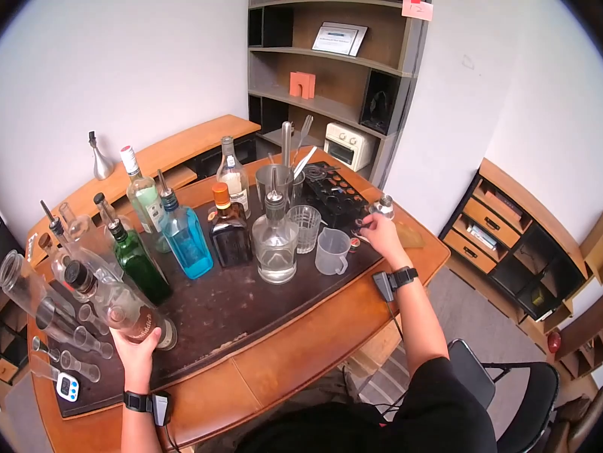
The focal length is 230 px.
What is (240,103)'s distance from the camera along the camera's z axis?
1.672 metres

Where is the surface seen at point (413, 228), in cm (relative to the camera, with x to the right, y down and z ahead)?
(34.0, 0.4, 64.6)

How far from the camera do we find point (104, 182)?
0.952 metres

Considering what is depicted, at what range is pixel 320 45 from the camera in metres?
1.179

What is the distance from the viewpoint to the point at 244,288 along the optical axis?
0.507 meters

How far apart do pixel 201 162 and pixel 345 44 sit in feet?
3.797

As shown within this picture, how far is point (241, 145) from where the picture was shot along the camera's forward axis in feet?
4.786

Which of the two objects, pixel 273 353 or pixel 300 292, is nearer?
pixel 273 353

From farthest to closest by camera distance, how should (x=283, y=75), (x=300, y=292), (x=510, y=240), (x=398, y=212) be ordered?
1. (x=283, y=75)
2. (x=510, y=240)
3. (x=398, y=212)
4. (x=300, y=292)

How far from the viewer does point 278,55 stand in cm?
140.5

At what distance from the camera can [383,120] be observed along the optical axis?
1086 mm

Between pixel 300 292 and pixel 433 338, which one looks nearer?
pixel 433 338

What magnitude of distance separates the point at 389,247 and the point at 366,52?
125.6 cm

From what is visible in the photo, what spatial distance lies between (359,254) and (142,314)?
0.511m

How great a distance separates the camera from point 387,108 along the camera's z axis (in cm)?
104.1

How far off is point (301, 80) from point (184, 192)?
3.801ft

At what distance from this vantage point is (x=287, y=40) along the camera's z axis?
1.357 meters

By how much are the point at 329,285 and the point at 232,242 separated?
0.785 ft

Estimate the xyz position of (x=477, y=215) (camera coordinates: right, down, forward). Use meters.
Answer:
(1.073, -0.078, 1.111)

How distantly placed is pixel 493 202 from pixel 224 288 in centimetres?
146.2

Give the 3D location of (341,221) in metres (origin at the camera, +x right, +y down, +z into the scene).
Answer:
(0.111, -0.014, 0.638)

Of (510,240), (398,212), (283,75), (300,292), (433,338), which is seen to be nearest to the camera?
(433,338)

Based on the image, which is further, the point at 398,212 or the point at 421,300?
the point at 398,212
